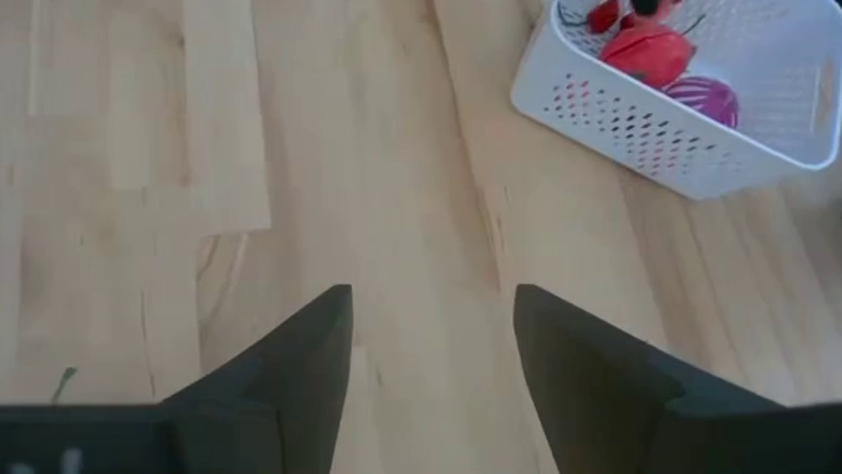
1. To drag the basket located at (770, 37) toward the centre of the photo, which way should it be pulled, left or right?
left
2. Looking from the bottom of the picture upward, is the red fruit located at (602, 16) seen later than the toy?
yes
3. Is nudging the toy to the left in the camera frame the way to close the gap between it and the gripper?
yes
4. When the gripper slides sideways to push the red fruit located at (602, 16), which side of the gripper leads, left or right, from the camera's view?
right
